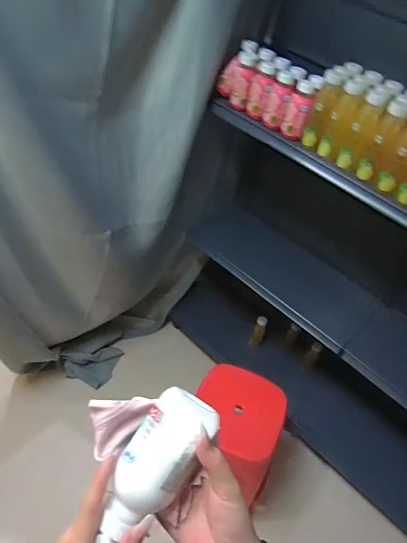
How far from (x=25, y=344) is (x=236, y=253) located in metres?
0.835

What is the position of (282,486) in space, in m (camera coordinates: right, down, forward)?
(0.332, 0.906, 1.441)

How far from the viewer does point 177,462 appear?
0.941ft

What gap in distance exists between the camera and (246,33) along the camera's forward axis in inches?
45.22

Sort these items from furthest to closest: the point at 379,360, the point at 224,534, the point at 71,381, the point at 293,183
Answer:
the point at 71,381, the point at 293,183, the point at 379,360, the point at 224,534

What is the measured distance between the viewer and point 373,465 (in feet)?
4.534

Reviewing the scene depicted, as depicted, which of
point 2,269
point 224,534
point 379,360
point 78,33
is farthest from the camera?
point 379,360

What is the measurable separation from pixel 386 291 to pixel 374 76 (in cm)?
64.6

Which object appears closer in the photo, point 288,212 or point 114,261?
point 114,261

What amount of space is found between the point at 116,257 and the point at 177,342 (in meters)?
0.653

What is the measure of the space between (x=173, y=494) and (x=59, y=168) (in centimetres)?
84.7

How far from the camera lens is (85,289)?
1.258 metres

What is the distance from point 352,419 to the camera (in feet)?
4.711

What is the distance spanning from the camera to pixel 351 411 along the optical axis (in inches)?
56.62

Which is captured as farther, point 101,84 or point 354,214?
point 354,214

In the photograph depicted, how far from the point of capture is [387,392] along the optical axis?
1136 millimetres

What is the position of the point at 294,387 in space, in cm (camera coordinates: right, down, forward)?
(39.3, 50.5, 152.9)

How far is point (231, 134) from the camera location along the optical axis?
137.5 cm

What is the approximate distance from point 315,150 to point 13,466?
1404 mm

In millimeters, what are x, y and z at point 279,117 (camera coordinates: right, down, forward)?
(195, -384, 972)

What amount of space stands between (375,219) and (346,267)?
187mm

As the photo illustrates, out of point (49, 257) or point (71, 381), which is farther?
point (71, 381)

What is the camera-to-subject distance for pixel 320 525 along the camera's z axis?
139.5cm
